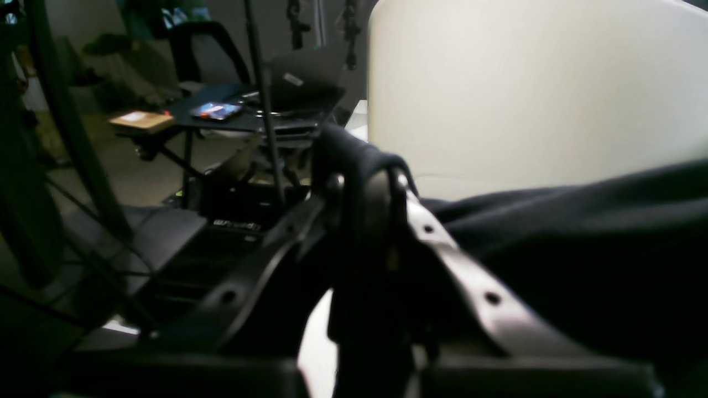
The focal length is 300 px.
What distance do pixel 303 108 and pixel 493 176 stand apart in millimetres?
751

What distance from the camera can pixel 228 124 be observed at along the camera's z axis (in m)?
1.117

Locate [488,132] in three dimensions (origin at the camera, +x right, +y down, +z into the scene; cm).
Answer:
(25.5, -13.7, 59.4)

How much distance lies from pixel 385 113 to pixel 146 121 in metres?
1.022

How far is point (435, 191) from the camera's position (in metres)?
0.689

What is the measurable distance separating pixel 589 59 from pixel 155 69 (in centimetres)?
425.6

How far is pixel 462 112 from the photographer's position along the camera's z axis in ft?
1.909

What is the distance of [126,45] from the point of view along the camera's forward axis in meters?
3.364

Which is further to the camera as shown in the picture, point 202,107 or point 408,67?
point 202,107

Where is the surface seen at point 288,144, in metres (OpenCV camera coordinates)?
(-0.218, -0.176, 0.917)

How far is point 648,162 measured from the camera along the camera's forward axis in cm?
56.8

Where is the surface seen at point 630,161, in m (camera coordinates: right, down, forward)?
(0.521, -0.079, 0.572)

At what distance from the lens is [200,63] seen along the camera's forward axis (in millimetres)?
2171

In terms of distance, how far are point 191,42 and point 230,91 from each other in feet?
3.655

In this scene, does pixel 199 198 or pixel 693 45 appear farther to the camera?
pixel 199 198

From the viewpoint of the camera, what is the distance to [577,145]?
575 mm

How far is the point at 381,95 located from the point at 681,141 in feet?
1.824

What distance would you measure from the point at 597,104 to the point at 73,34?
194.78 inches

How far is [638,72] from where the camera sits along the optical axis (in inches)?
19.45

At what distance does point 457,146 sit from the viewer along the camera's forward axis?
623mm

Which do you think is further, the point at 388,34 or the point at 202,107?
the point at 202,107
